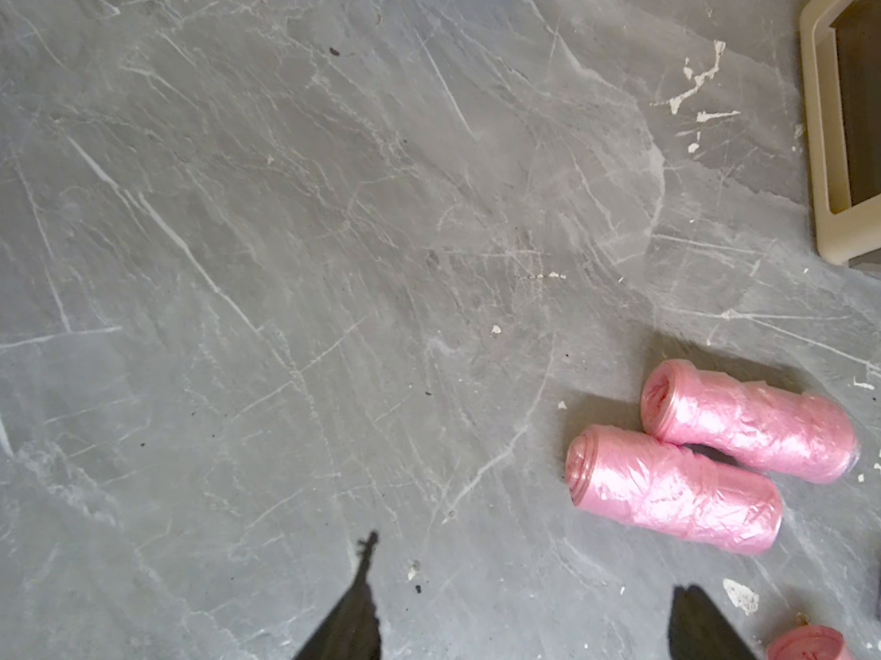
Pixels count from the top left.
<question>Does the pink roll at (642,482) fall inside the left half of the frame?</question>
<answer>No</answer>
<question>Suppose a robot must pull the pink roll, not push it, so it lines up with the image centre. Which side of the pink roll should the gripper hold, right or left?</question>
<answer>Left</answer>
